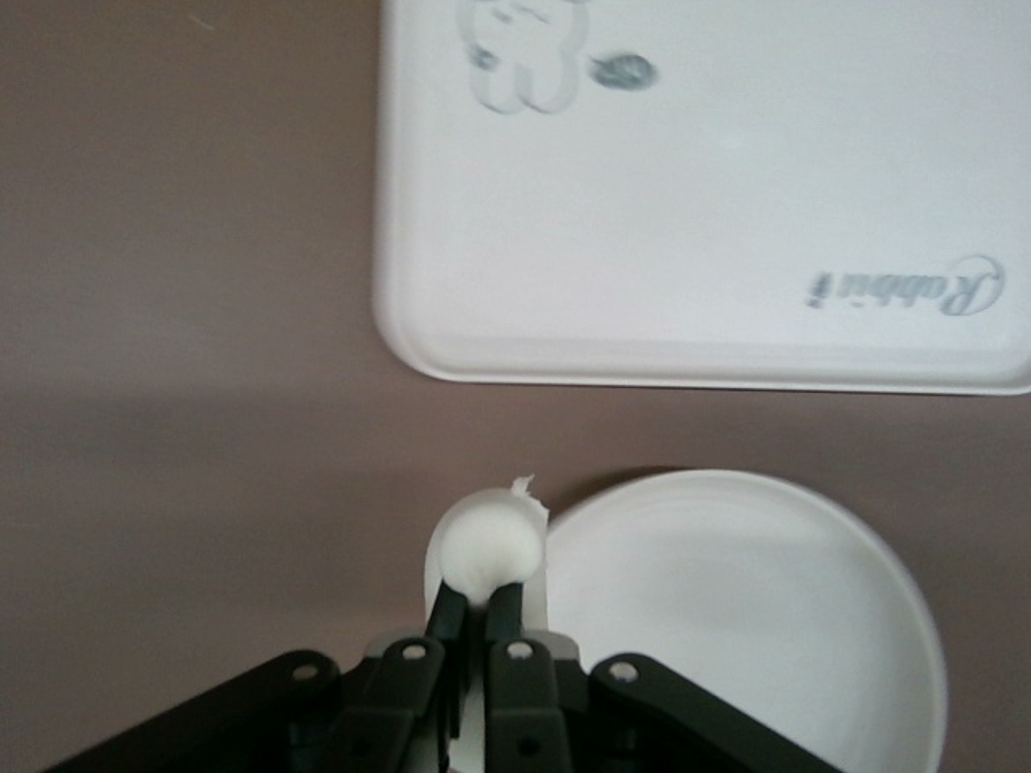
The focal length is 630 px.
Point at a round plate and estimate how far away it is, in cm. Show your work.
Position in the image: (738, 578)
Edge pixels: (558, 521), (944, 679)
Apparent span = √((944 - 558)² + (679 - 521)²) = 417 px
Actual span ≈ 17.7 cm
Distance from the camera = focal length × actual span / apparent span = 630 × 17.7 / 417 = 26.7 cm
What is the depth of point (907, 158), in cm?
27.5
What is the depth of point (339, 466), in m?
0.282
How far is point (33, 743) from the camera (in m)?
0.286
